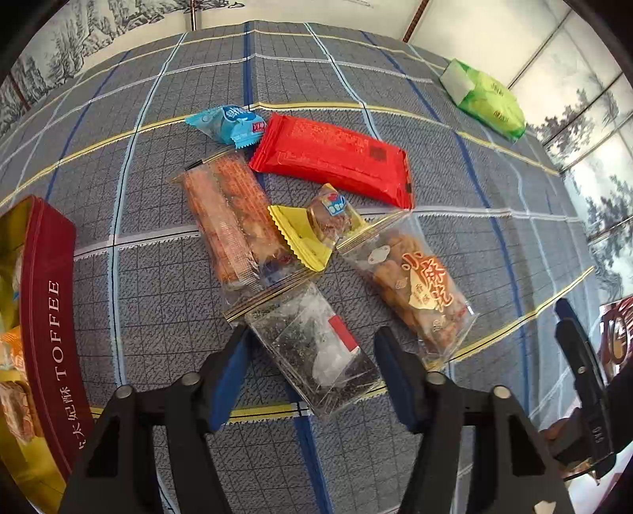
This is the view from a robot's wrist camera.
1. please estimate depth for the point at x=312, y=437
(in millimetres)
Approximately 113mm.
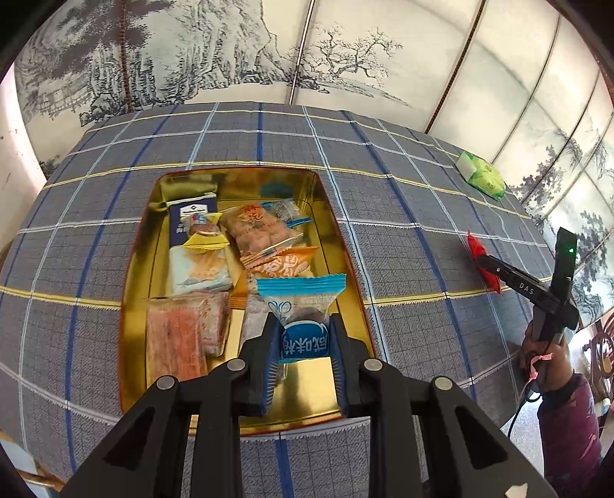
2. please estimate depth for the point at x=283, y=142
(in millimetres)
Approximately 367mm.
